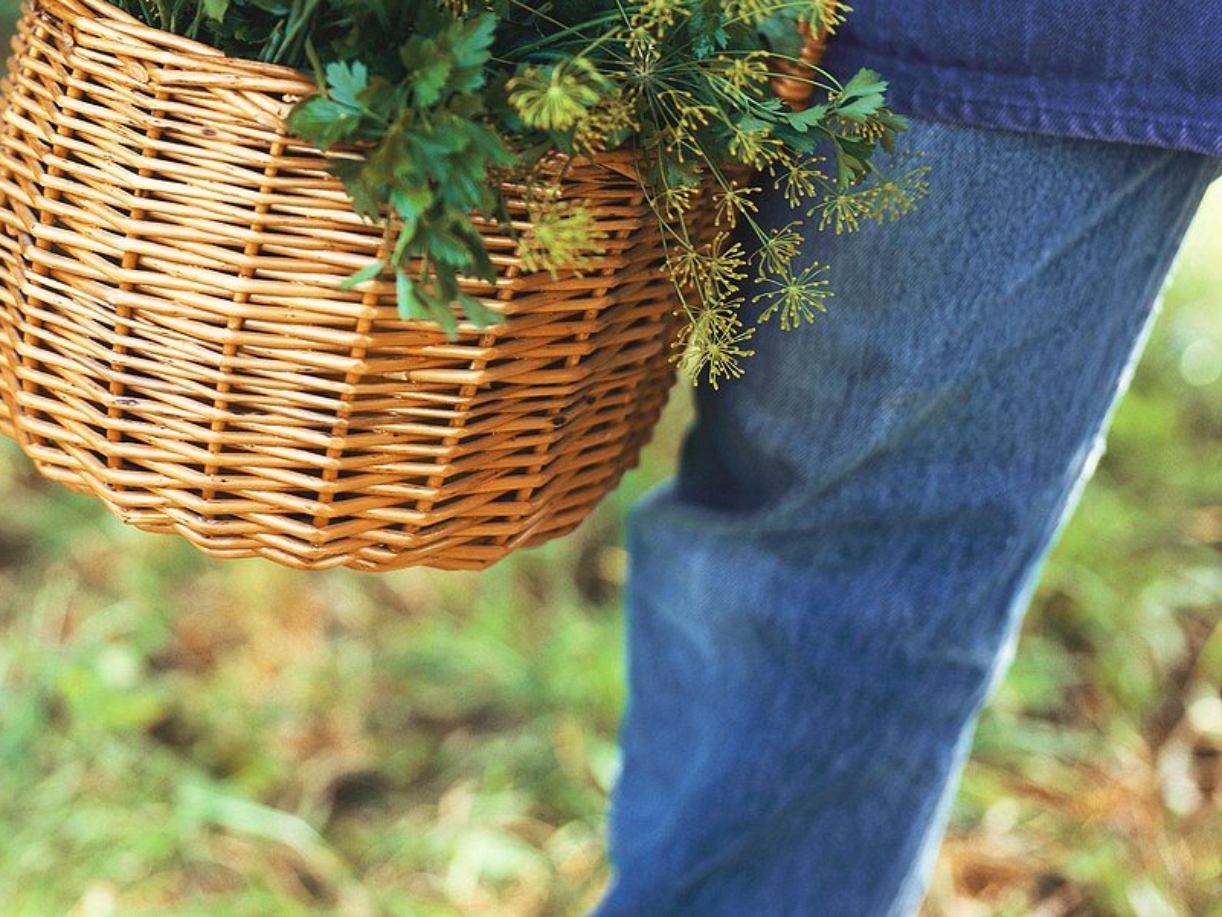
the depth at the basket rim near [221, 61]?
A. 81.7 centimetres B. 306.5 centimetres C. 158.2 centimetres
A
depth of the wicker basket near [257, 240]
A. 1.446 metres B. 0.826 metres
B
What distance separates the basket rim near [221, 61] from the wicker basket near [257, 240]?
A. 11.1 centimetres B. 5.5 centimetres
B
